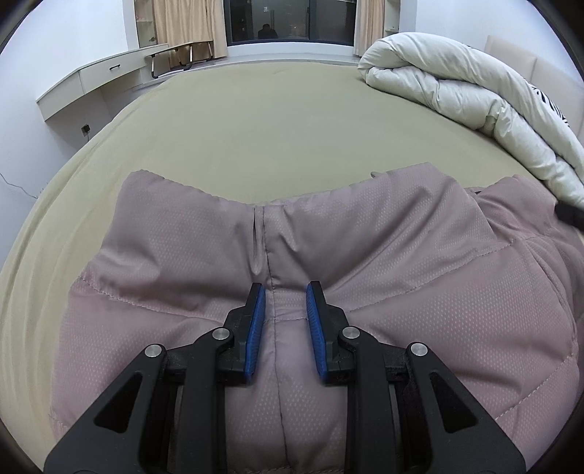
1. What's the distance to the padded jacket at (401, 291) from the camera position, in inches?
The padded jacket at (401, 291) lies at roughly 5.0 in from the camera.
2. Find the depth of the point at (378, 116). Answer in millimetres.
The point at (378, 116) lies at roughly 343 mm from the camera.
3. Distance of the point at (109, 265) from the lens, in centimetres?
The point at (109, 265) is at a depth of 12.4 cm.
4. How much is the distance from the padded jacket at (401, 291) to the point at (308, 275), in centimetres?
Between the padded jacket at (401, 291) and the point at (308, 275), the distance is 6.2 cm.
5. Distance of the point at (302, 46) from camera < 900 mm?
No
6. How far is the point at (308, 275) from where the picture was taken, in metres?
The camera sees the point at (308, 275) at a depth of 0.140 m.
